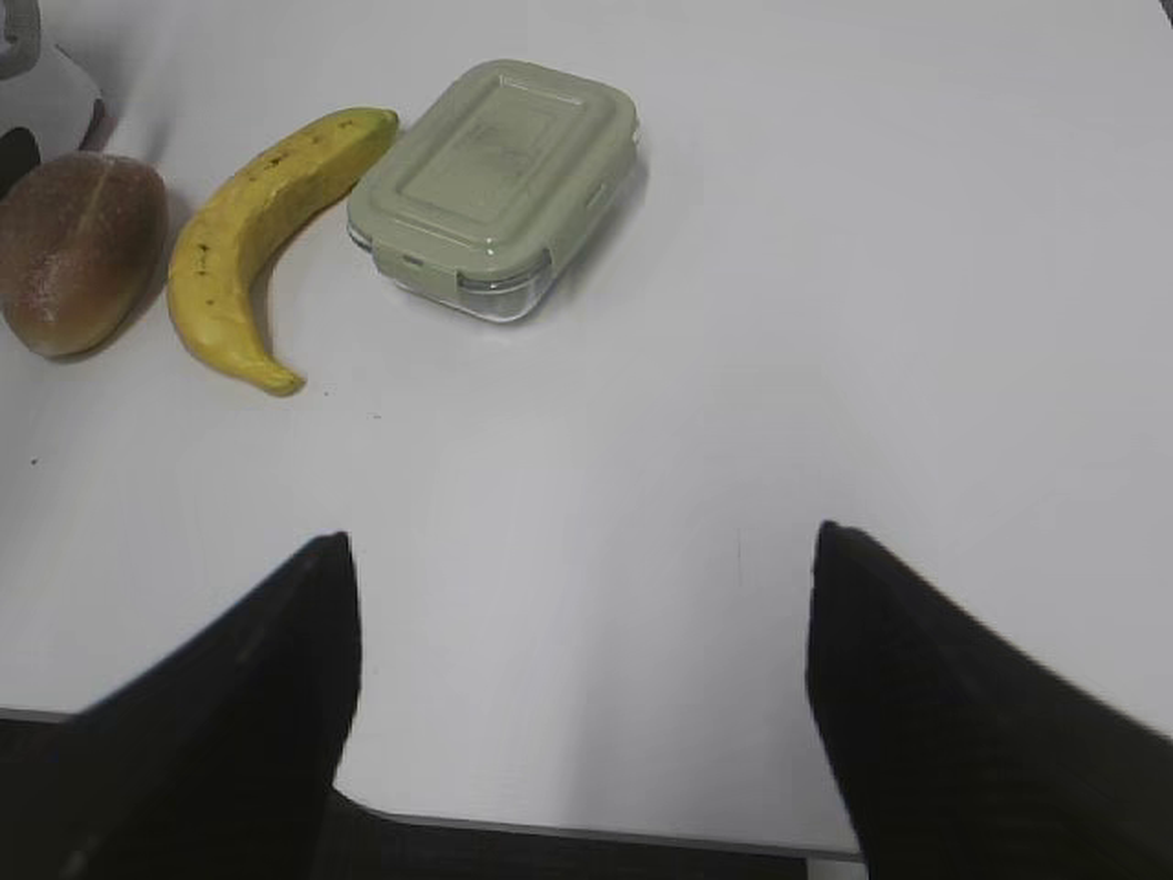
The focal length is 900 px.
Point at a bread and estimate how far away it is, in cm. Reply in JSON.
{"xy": [77, 248], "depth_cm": 41.6}
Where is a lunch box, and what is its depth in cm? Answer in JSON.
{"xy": [501, 178], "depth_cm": 41.7}
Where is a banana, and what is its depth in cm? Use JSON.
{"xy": [257, 231], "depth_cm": 45.4}
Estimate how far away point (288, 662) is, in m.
0.094
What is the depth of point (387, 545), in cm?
37.8
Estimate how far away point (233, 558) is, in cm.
37.8
